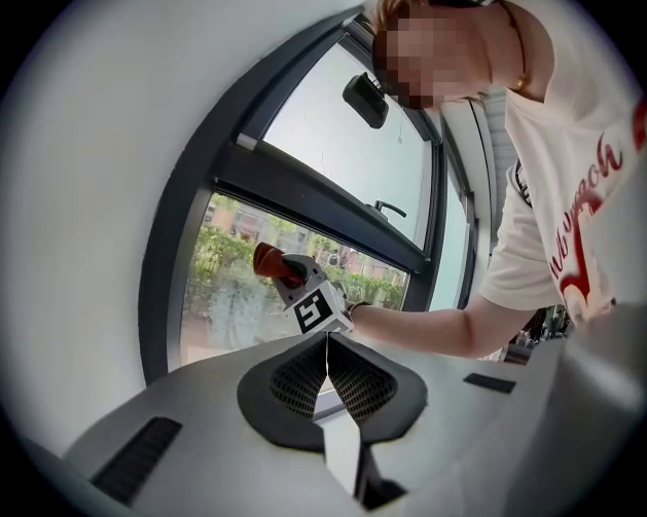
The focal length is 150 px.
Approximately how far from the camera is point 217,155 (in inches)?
7.46

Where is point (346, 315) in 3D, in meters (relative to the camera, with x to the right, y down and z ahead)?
(0.035, 0.089, 0.236)

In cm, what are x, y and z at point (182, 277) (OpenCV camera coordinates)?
(-25.5, 3.6, 22.8)

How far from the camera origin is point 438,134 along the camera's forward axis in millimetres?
658

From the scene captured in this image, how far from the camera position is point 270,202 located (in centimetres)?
30.9

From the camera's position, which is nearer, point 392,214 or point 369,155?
point 369,155

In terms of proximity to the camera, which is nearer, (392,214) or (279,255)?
(279,255)

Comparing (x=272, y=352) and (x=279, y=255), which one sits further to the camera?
(x=279, y=255)

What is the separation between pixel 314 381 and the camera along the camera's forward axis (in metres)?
0.090

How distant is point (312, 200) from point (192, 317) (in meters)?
0.375

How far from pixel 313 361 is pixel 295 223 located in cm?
34.0

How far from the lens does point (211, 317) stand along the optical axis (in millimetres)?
315

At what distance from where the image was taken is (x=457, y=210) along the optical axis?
131.1 centimetres

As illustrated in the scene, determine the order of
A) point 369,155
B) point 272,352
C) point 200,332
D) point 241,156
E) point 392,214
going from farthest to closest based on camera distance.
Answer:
point 392,214, point 369,155, point 200,332, point 241,156, point 272,352

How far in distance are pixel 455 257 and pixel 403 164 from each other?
1.341 meters

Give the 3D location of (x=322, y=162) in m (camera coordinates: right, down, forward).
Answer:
(-0.004, -0.262, 0.384)

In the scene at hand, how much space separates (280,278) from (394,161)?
65.1 cm

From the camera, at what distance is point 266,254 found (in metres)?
0.293

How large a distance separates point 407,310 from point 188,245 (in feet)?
2.839

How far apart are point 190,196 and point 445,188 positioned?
1058 mm

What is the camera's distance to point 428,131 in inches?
25.55

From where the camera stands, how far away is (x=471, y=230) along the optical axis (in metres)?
1.748

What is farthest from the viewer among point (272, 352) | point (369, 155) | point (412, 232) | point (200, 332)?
point (412, 232)
